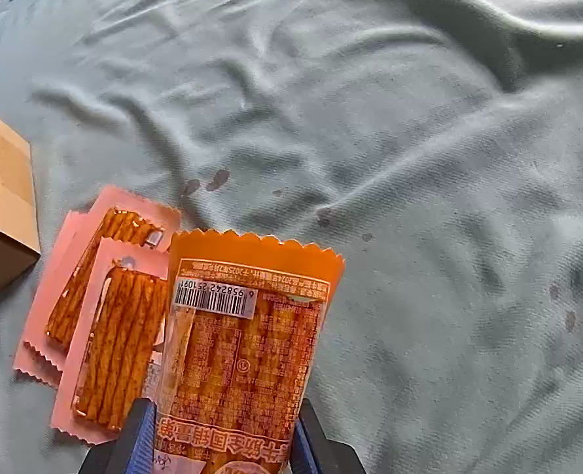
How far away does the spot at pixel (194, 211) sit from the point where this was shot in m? 0.211
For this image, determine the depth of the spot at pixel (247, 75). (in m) 0.241
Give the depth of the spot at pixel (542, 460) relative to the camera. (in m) 0.119
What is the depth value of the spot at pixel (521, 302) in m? 0.147
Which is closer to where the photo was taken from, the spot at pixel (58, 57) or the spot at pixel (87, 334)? spot at pixel (87, 334)
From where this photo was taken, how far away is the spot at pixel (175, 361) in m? 0.097
